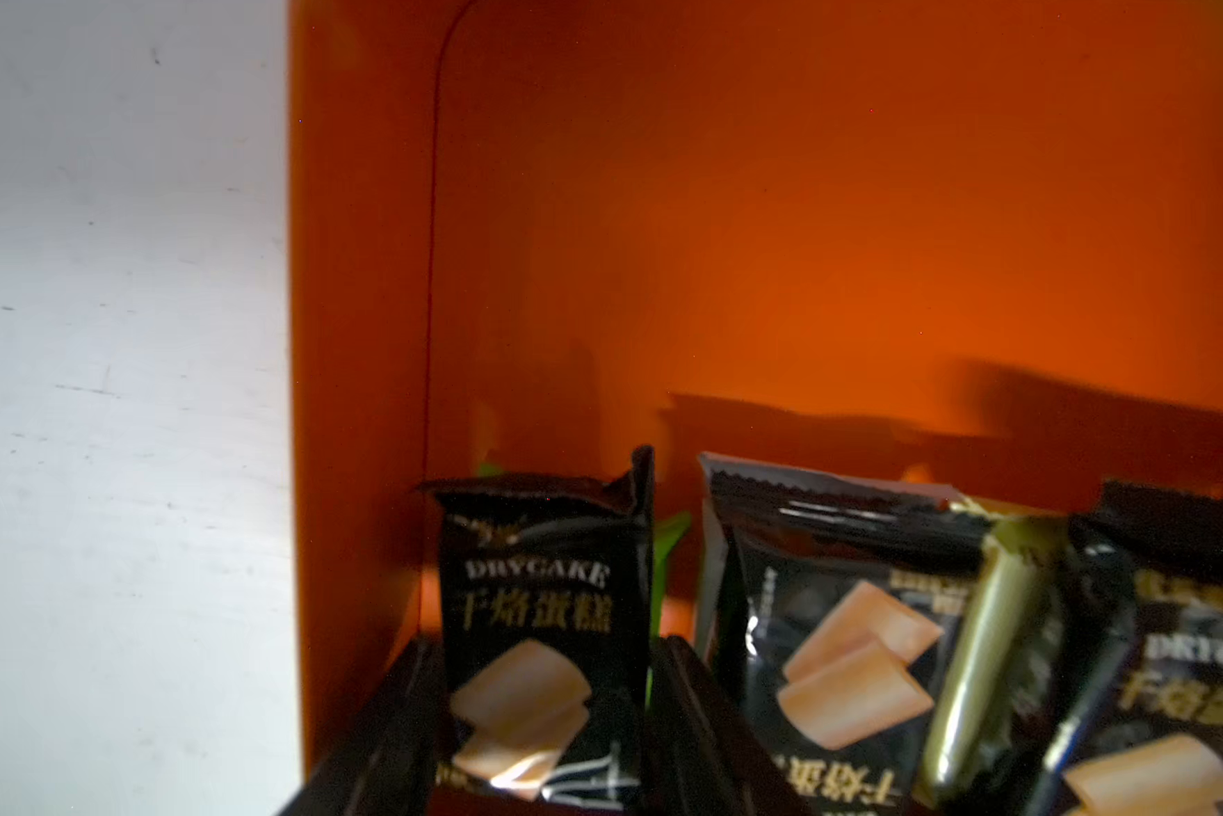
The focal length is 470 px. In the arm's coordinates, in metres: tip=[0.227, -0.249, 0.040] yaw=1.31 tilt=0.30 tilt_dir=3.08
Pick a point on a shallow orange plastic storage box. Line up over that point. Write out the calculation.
Shallow orange plastic storage box: at (822, 226)
Going straight down, the gripper lands at: (549, 655)
Error right in the picture ≈ 0.059 m
Error up in the picture ≈ 0.081 m
Picture right, in the arm's axes = (cos(yaw), sin(yaw)) = (cos(1.31), sin(1.31)) = (0.258, 0.966)
Picture up, in the arm's axes = (-sin(yaw), cos(yaw)) = (-0.966, 0.258)
Move = error right · picture right + error up · picture up = 0.059 · (0.258, 0.966) + 0.081 · (-0.966, 0.258) = (-0.063, 0.078) m
New position = tip + move = (0.227, -0.249) + (-0.063, 0.078) = (0.164, -0.171) m
Distance to move = √((-0.063)² + 0.078²) = 0.100 m
Lined up to begin with (within 0.02 m)? 0.100 ≥ 0.02, so no
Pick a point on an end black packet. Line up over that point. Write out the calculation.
End black packet: at (544, 542)
Going straight down, the gripper lands at: (549, 655)
Error right in the picture ≈ -0.001 m
Error up in the picture ≈ 0.026 m
Picture right, in the arm's axes = (cos(yaw), sin(yaw)) = (cos(1.31), sin(1.31)) = (0.258, 0.966)
Picture up, in the arm's axes = (-sin(yaw), cos(yaw)) = (-0.966, 0.258)
Move = error right · picture right + error up · picture up = -0.001 · (0.258, 0.966) + 0.026 · (-0.966, 0.258) = (-0.025, 0.006) m
New position = tip + move = (0.227, -0.249) + (-0.025, 0.006) = (0.202, -0.243) m
Distance to move = √((-0.025)² + 0.006²) = 0.026 m
Lined up to begin with (within 0.02 m)? 0.026 ≥ 0.02, so no
